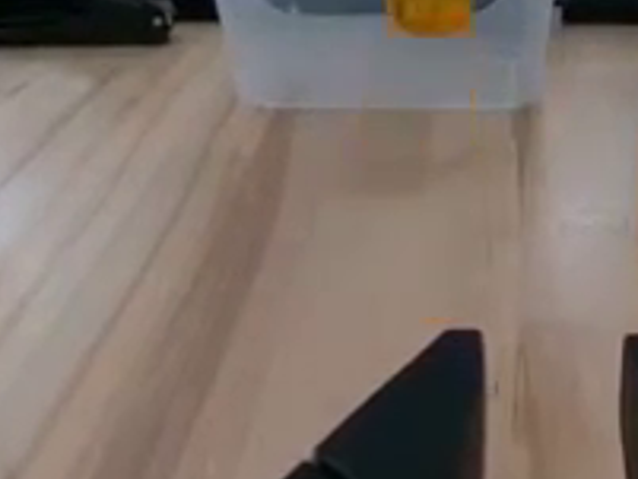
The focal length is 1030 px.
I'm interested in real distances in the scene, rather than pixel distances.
* **point-to-point distance pixel [160, 191]–pixel [569, 375]:** 9 inches
* **pixel [160, 191] z distance from camera:** 21 inches
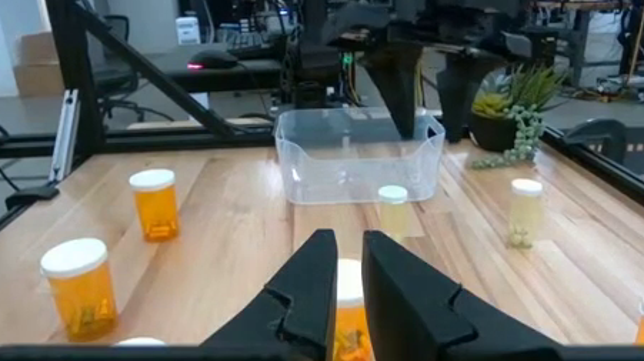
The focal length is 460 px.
* **point-to-point distance pixel [104, 333]–pixel [449, 199]:** 15 inches
* **pixel [237, 181] z distance from camera:** 24 inches
